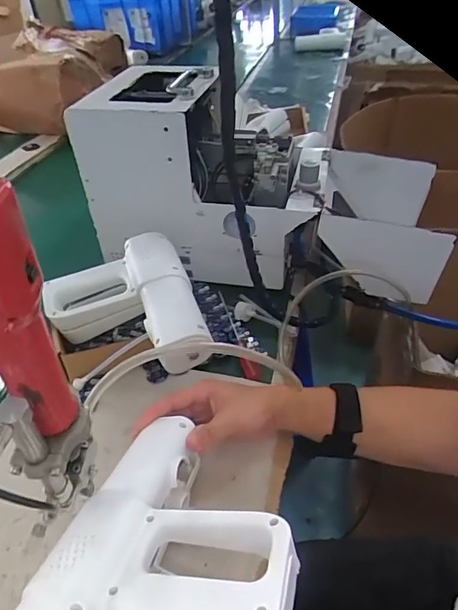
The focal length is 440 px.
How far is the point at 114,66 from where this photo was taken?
1.671 metres

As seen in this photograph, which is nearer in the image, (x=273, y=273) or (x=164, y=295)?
(x=164, y=295)

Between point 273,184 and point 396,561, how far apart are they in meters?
0.504

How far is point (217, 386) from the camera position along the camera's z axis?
0.476 metres

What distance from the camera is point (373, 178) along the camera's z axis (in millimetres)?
754

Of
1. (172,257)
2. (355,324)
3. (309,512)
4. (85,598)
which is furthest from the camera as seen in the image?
(355,324)

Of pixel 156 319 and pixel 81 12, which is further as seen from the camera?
pixel 81 12

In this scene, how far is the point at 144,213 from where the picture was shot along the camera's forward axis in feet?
2.184

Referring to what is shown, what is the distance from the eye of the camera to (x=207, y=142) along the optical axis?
2.238 ft

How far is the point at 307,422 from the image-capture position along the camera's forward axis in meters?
0.480

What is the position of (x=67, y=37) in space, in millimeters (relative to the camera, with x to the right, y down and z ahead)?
(-524, -868, 1440)

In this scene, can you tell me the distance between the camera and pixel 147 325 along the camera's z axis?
526 millimetres

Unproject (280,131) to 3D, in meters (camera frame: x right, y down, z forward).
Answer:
(0.123, -0.415, 1.062)

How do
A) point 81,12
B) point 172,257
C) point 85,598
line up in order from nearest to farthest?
point 85,598
point 172,257
point 81,12

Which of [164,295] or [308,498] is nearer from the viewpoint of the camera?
[164,295]

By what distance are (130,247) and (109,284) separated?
0.058 metres

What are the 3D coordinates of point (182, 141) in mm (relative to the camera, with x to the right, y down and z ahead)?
(-61, -216, 585)

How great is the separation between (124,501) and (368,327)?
1356 mm

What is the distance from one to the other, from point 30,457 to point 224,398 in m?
0.231

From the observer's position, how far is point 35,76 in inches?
48.56

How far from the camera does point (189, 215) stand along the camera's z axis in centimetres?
65.1

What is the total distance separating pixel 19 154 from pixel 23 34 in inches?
18.03

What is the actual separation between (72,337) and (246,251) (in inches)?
10.89
